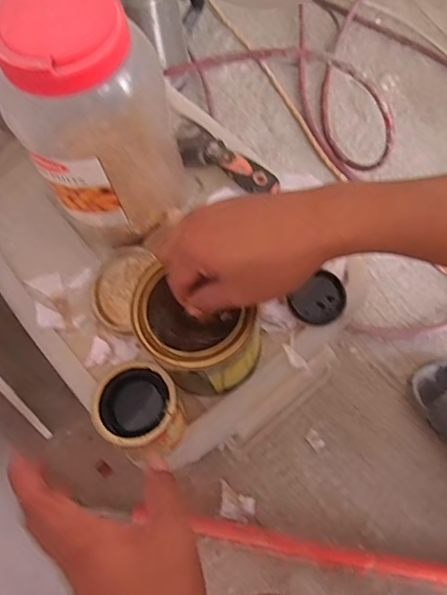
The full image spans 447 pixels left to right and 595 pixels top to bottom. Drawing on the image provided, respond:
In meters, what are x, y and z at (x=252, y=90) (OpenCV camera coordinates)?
(0.060, -0.424, 1.018)

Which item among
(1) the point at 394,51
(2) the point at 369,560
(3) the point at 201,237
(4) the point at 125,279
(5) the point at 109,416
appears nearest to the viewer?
(3) the point at 201,237

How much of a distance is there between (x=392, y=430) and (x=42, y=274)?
53.4cm

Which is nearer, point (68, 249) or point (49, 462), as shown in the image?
point (68, 249)

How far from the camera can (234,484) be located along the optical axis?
73.0cm

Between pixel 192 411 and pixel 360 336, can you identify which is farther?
pixel 360 336

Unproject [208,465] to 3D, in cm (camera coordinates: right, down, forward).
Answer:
(-2.2, 24.4, 74.3)

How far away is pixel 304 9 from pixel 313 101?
25.1 centimetres

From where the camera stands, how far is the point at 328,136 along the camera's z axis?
0.957 metres

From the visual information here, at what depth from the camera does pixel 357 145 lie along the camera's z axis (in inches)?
37.40

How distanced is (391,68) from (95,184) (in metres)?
0.806

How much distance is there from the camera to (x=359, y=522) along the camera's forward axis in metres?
0.702

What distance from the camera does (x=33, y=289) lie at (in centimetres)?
57.5

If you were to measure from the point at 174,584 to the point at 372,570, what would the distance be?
48.6 cm

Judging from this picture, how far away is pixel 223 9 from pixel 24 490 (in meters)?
1.084

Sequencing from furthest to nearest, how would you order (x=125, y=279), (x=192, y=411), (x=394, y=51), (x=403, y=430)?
(x=394, y=51)
(x=403, y=430)
(x=125, y=279)
(x=192, y=411)

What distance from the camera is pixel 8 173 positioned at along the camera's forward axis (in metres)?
0.659

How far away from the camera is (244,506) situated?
28.09 inches

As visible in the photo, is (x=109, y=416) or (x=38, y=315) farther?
(x=38, y=315)

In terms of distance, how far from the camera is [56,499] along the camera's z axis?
31.0 centimetres

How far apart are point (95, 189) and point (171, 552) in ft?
1.060

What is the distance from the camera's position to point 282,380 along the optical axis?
1.744ft

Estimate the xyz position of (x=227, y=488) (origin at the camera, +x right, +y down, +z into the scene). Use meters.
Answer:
(0.006, 0.271, 0.727)
